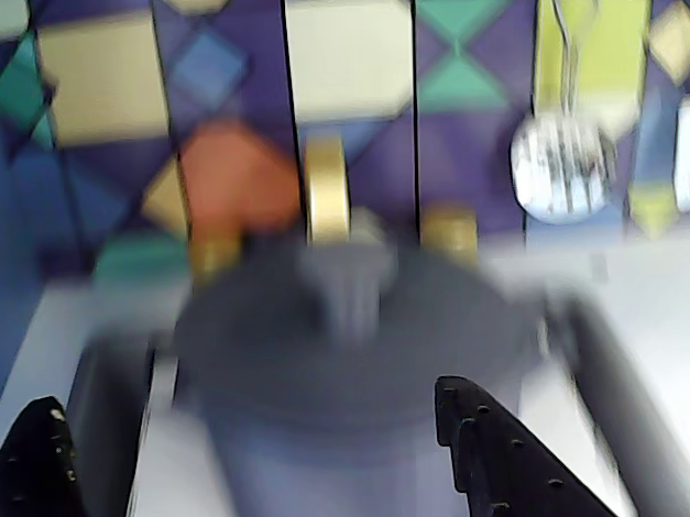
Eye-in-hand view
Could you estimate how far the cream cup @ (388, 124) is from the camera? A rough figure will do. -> cream cup not found
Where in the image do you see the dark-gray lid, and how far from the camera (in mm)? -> (356, 331), 207 mm
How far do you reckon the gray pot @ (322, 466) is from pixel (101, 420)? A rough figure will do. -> 134 mm
